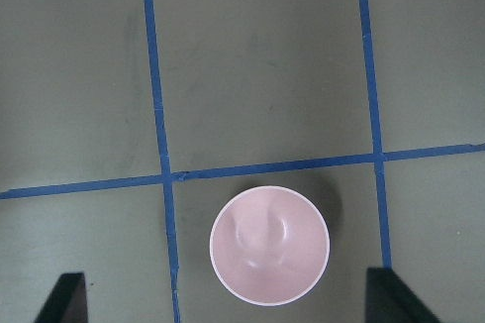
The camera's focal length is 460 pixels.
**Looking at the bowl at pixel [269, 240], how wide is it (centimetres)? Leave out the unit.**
12

